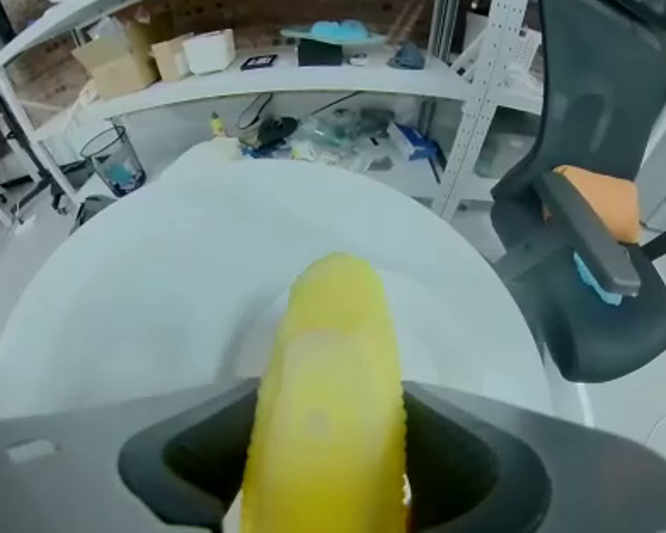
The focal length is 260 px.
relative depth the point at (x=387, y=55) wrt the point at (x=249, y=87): 10.9 cm.
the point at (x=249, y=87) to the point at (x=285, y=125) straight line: 53.3 cm.
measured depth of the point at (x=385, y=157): 106.6 cm.
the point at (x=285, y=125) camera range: 118.5 cm.
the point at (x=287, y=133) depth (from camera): 116.6 cm.
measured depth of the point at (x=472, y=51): 62.3 cm.
